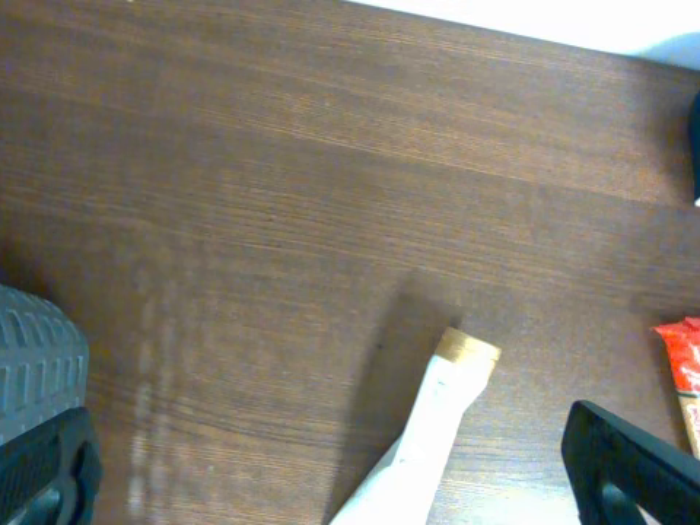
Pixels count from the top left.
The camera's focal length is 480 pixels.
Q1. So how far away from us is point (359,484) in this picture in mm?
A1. 408 mm.

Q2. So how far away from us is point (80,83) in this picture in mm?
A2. 424 mm.

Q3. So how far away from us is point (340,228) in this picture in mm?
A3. 434 mm.

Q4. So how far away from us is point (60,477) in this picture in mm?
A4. 81 mm.

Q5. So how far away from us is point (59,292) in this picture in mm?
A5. 399 mm.

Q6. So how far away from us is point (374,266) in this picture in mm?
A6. 433 mm.

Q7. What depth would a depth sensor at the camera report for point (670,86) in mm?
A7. 491 mm.

